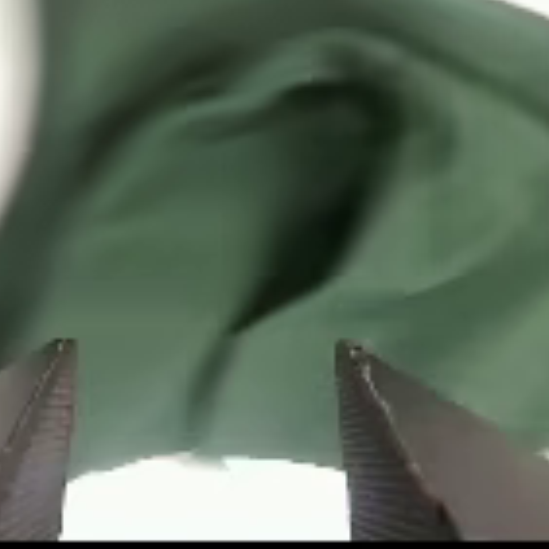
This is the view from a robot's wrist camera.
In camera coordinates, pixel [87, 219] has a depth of 277 millimetres.
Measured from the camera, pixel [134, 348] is 306 millimetres away.
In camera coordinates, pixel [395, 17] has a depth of 294 millimetres.
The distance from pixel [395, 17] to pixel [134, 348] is 135 millimetres.
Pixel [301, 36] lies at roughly 279 millimetres from the camera.
